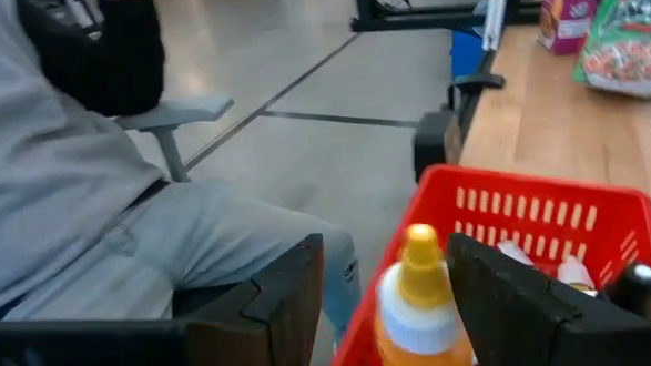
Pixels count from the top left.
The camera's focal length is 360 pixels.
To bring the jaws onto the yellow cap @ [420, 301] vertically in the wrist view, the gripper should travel 1.1 centimetres down.
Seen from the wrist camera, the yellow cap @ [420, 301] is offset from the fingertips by 1.0 centimetres right.
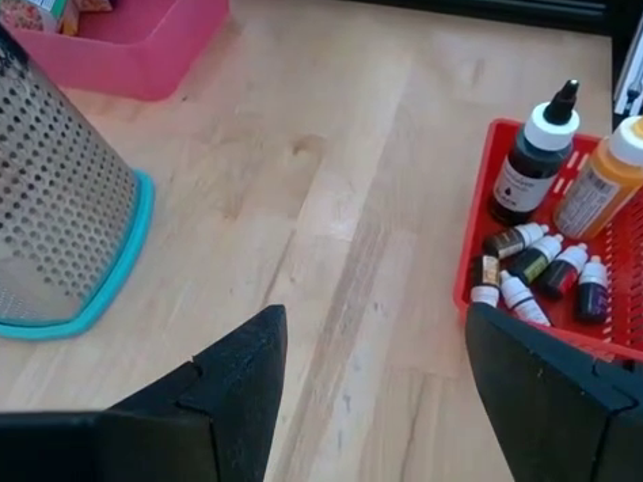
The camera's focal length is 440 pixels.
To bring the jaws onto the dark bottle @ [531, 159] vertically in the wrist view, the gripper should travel 1.2 centimetres up.
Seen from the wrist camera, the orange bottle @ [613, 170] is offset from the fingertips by 15.6 centimetres right.
